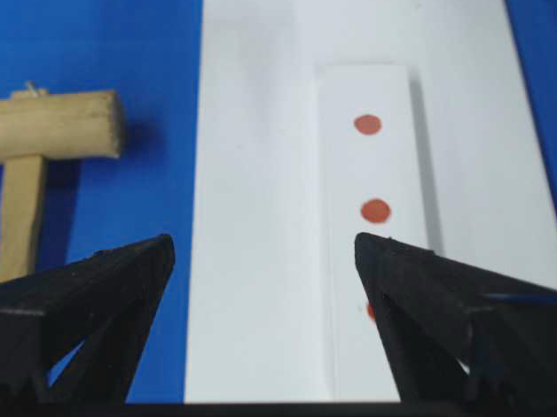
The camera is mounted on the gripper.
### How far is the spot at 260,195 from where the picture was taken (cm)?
37.8

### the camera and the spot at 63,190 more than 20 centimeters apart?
Yes

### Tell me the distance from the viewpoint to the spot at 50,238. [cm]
37.0

